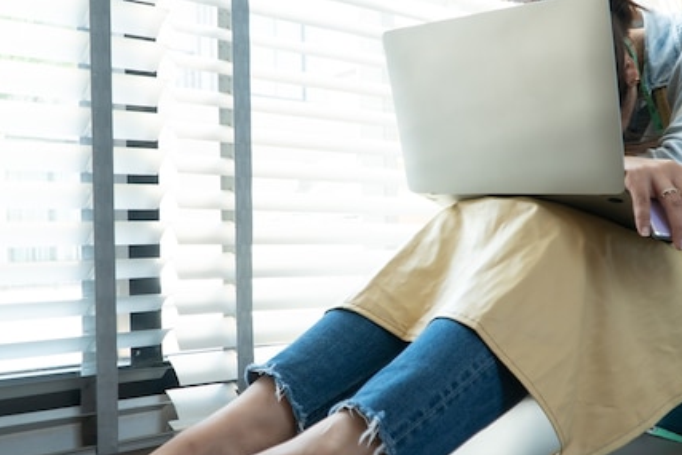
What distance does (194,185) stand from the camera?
156 cm

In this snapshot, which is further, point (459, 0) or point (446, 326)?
point (459, 0)

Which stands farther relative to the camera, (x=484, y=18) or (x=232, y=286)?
(x=232, y=286)

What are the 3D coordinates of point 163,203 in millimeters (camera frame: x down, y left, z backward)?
(-39, 291, -1418)

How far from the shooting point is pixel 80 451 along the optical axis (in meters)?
1.21

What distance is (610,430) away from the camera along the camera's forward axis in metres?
0.99

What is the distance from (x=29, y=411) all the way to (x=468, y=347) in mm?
704

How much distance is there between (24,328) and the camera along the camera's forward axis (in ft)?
4.15

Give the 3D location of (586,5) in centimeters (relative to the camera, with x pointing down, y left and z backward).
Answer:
(-24, -26, -93)

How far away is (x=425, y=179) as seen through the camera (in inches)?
46.6

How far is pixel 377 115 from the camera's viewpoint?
1738 mm

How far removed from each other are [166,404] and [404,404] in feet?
2.11

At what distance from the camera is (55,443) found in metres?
1.24

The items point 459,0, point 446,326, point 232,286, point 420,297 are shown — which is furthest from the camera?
point 459,0

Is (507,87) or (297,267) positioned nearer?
(507,87)

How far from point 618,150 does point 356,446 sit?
426mm

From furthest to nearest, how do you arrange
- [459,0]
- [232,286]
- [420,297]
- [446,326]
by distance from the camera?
[459,0] > [232,286] > [420,297] > [446,326]

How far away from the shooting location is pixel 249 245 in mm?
1455

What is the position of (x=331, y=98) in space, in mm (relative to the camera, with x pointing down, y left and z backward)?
(-262, 20, -1767)

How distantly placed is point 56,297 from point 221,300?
0.28 metres

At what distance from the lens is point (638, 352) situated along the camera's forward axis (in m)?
1.03

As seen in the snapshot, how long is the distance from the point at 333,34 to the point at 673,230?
974 millimetres

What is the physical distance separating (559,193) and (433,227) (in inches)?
7.6
